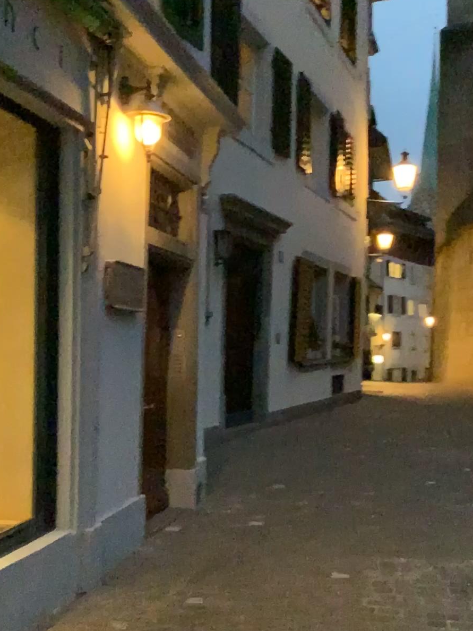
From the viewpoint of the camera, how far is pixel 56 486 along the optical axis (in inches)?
171

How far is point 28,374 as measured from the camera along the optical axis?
172 inches

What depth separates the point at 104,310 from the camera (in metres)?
5.00

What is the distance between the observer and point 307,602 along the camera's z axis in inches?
168

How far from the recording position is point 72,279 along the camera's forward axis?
4.38m

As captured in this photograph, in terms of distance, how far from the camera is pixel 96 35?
4407 mm

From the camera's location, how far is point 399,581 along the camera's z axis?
4624mm

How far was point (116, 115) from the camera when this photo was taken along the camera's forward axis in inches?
193
